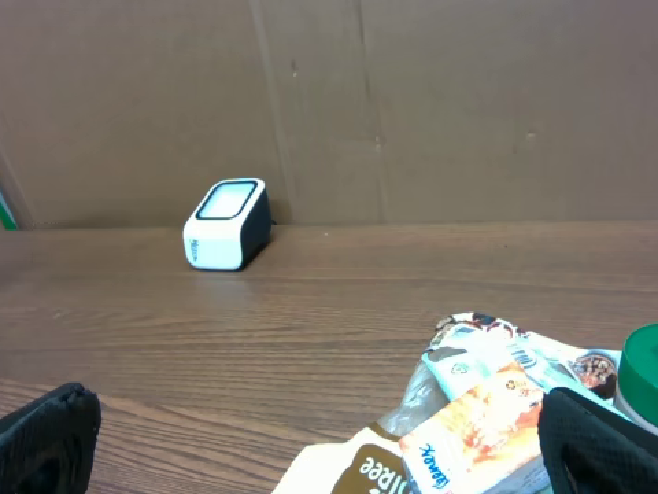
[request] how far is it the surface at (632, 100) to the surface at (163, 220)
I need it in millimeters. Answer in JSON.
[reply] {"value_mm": 721}
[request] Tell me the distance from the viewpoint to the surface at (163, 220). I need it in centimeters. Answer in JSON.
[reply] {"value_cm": 80.6}
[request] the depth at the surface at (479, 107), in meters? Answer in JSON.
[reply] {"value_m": 0.544}
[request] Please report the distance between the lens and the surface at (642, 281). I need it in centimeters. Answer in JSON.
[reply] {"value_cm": 42.7}
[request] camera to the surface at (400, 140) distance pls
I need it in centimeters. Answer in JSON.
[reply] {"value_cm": 59.4}
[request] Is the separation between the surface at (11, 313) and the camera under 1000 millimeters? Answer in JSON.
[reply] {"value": true}
